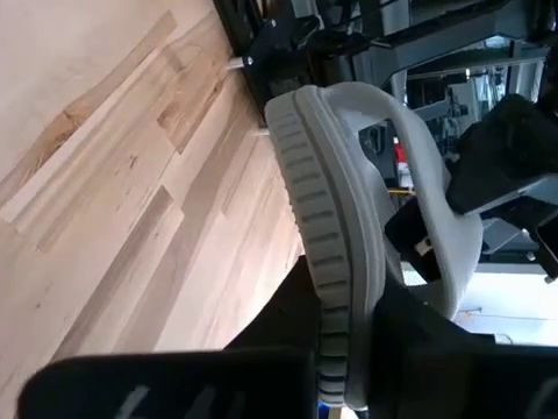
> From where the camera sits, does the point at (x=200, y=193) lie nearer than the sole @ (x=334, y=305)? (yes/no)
no
